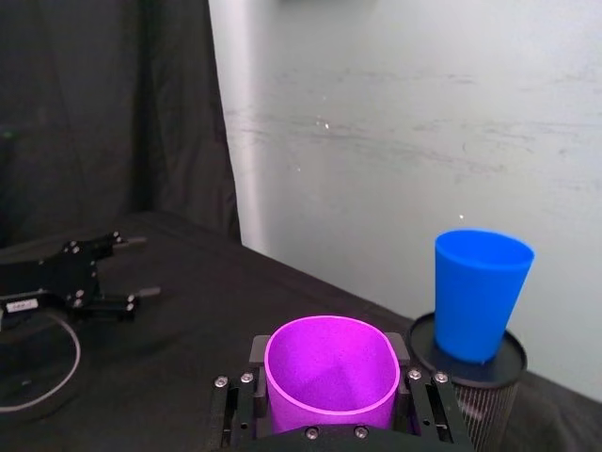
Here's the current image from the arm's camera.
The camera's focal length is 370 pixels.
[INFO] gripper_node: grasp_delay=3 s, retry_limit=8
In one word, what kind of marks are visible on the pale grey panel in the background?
Scuffs
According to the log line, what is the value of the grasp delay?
3 s
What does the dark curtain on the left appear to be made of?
Black fabric
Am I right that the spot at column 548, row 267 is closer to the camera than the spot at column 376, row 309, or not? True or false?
false
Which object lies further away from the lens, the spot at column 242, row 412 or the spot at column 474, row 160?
the spot at column 474, row 160
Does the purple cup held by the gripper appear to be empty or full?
The purple cup appears to be empty.
